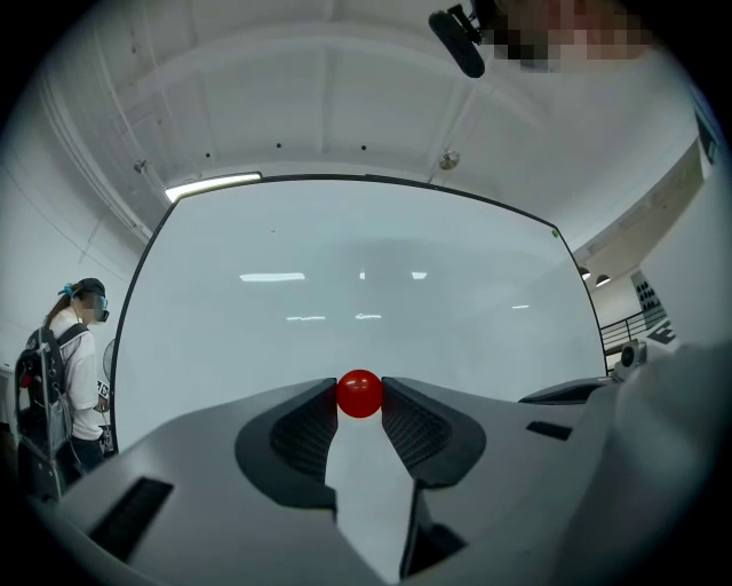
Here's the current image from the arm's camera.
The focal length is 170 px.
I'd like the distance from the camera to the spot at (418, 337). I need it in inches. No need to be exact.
8in
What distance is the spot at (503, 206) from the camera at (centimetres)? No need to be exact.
36cm
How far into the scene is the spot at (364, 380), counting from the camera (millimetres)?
99mm
